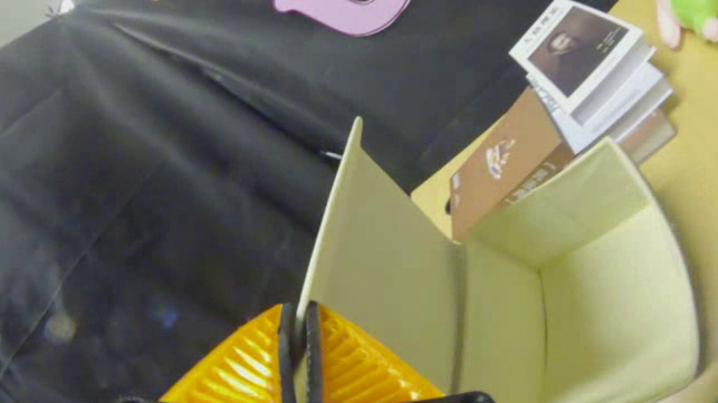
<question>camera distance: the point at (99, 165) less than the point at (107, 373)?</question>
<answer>No</answer>
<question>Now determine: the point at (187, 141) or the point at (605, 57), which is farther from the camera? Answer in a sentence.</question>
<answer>Of the point at (187, 141) and the point at (605, 57), the one sitting further away is the point at (187, 141).</answer>
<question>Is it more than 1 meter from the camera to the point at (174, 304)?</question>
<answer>No</answer>
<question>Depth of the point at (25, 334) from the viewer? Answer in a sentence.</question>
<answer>In this image, the depth of the point at (25, 334) is roughly 0.398 meters.</answer>
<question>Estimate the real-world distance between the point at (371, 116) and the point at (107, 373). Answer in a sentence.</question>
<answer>The Euclidean distance from the point at (371, 116) to the point at (107, 373) measures 0.971 meters.</answer>
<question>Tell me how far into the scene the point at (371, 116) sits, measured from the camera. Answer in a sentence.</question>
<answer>In this image, the depth of the point at (371, 116) is roughly 1.026 meters.</answer>
